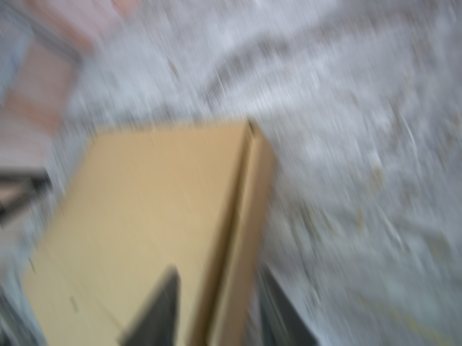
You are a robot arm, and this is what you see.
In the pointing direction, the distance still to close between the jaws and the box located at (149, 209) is 8 cm.
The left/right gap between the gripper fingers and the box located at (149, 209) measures 6 cm left.
